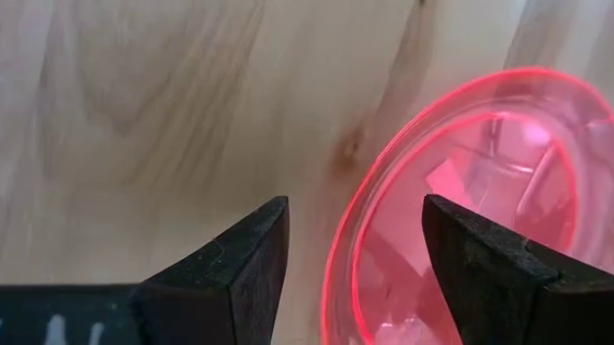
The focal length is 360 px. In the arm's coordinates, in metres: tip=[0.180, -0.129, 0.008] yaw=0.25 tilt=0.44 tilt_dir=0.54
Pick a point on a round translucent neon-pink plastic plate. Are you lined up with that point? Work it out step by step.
Round translucent neon-pink plastic plate: at (514, 147)
Where the gripper would land: (340, 201)
Gap right in the image ≈ 0.080 m
Gap up in the image ≈ 0.011 m
Image right, in the arm's axes = (cos(yaw), sin(yaw)) = (cos(0.25), sin(0.25)) = (0.969, 0.247)
Image up, in the arm's axes = (-sin(yaw), cos(yaw)) = (-0.247, 0.969)
Move = gap right * image right + gap up * image up = 0.080 * (0.969, 0.247) + 0.011 * (-0.247, 0.969) = (0.075, 0.030) m
Goal = tip + move = (0.180, -0.129) + (0.075, 0.030) = (0.255, -0.099) m
Distance to move = sqrt(0.075^2 + 0.030^2) = 0.081 m
Lined up (within 0.02 m)? 0.081 >= 0.02, so no
